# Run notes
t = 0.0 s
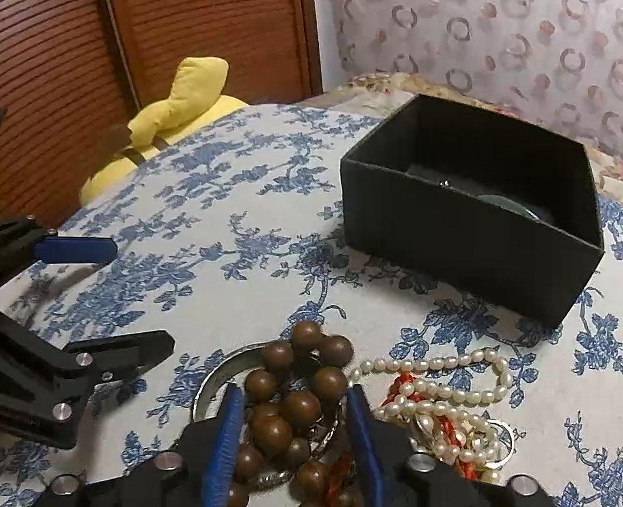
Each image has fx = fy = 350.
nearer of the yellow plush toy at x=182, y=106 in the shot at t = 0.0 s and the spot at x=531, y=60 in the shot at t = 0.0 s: the yellow plush toy at x=182, y=106 in the shot at t = 0.0 s
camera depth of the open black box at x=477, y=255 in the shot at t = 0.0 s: 150 mm
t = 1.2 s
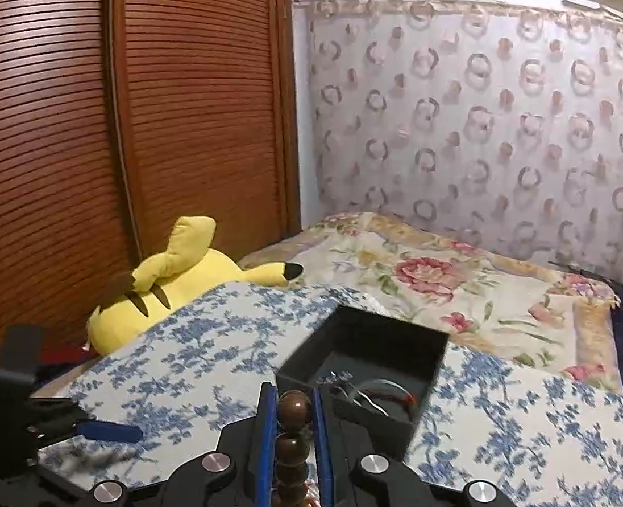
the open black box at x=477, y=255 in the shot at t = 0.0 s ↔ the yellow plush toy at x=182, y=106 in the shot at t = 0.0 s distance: 586 mm
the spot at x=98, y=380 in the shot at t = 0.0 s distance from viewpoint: 116 mm
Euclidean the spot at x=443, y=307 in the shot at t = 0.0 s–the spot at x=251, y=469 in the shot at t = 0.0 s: 116 mm
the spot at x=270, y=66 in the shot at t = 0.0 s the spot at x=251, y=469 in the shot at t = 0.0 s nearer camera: the spot at x=251, y=469 in the shot at t = 0.0 s
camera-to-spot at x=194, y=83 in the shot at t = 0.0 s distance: 566 mm
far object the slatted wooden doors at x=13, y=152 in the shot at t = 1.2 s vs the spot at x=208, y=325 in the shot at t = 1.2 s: the slatted wooden doors at x=13, y=152 in the shot at t = 1.2 s
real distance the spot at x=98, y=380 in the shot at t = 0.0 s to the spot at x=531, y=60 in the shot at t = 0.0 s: 2128 mm
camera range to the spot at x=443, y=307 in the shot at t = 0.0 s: 164 mm
